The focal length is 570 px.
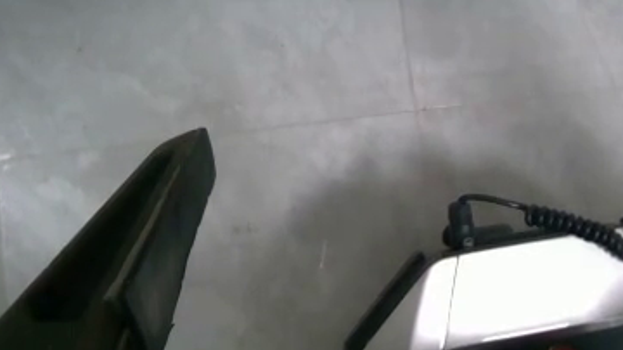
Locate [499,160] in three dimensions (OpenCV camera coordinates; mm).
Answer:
(264, -21, 768)

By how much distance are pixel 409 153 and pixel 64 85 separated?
1.469 feet

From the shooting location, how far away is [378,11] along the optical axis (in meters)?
0.762

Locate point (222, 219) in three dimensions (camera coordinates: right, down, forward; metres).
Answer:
(-0.112, 0.057, 0.760)

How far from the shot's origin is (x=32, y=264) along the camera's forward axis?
0.754 meters

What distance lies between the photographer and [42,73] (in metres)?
0.752

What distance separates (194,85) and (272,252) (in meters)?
0.238

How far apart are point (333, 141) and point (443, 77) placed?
6.95 inches

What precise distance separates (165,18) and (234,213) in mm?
267

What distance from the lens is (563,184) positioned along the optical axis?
2.531ft

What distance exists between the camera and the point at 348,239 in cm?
76.5

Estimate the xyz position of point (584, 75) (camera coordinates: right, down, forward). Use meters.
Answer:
(0.393, -0.144, 0.771)

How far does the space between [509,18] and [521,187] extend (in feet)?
0.788

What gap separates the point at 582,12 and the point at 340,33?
0.353 m

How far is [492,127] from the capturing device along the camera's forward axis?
76.6 cm

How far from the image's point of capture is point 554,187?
0.771 m

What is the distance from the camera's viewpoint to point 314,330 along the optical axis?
0.764 meters

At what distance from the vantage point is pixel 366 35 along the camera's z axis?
2.497 feet
